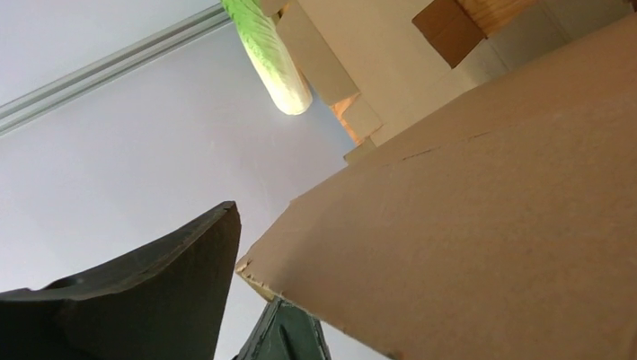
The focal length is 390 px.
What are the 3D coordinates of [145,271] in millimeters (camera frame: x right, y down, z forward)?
(-41, 22, 93)

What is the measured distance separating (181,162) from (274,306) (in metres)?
0.537

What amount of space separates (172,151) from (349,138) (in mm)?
339

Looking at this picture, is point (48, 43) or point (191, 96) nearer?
point (48, 43)

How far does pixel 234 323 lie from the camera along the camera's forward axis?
68.8cm

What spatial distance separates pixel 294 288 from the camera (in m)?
0.129

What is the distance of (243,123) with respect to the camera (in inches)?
29.59

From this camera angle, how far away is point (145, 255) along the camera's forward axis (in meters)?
0.098

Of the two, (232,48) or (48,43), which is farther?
(232,48)

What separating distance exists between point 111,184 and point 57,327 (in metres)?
0.702

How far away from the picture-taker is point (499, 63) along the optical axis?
343 mm

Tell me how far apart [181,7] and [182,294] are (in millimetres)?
721

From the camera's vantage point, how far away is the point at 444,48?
0.324 meters

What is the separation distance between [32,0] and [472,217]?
641mm

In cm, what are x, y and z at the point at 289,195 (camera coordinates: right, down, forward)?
(-5.4, 2.9, 74.4)

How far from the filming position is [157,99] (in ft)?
2.391

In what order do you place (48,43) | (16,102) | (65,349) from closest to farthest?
(65,349), (48,43), (16,102)

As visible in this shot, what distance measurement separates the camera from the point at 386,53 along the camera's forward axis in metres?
0.476

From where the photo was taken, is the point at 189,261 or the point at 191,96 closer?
the point at 189,261

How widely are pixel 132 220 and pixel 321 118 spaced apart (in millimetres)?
396

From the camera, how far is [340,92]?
0.602 metres

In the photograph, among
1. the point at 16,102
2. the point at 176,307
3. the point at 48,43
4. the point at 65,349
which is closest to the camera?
the point at 65,349

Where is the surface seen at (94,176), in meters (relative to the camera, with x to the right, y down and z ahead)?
(-0.393, -0.007, 0.687)
